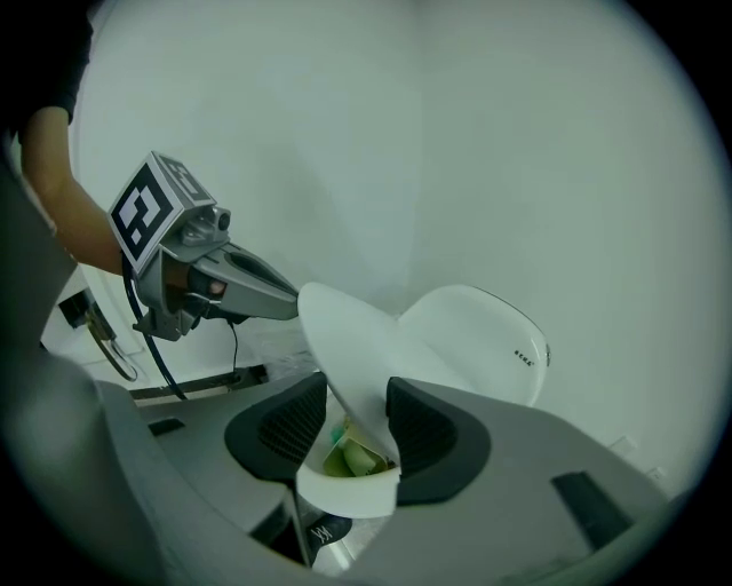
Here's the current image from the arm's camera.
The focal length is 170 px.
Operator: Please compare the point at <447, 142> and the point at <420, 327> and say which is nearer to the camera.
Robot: the point at <420, 327>
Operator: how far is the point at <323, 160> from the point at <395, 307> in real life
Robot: 79.1 centimetres
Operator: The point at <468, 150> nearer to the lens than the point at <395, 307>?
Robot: yes
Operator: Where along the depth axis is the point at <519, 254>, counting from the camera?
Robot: 42.4 centimetres
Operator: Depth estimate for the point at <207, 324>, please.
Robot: 53.5 centimetres
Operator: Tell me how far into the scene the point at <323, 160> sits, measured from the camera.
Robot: 49.6 centimetres
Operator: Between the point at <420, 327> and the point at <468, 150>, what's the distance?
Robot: 64.4 centimetres
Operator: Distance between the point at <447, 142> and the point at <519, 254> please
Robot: 50.5 centimetres
